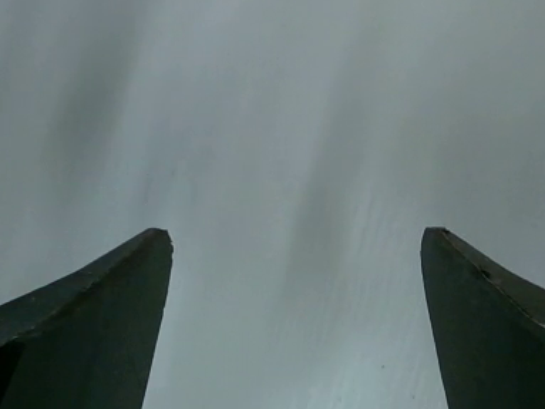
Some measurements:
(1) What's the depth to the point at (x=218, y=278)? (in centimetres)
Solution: around 32.5 cm
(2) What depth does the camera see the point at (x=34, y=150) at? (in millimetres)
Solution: around 454 mm
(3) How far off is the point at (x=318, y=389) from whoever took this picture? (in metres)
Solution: around 0.278 m
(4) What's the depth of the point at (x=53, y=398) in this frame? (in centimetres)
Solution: around 8.5 cm
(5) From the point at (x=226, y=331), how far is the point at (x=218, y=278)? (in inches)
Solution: around 1.2 in
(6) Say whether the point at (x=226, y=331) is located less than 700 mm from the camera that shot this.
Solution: yes
